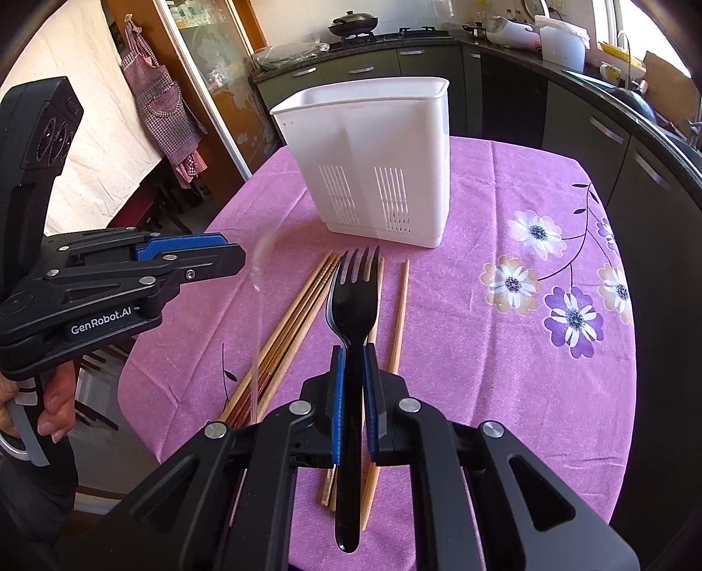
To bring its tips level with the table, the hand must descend 3 inches.
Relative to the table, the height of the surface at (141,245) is 6 inches.
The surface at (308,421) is 5 inches above the table.
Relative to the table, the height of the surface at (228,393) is 0 inches.
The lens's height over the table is 8 inches.
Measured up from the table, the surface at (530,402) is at 0 inches.
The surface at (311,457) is 5 inches above the table.
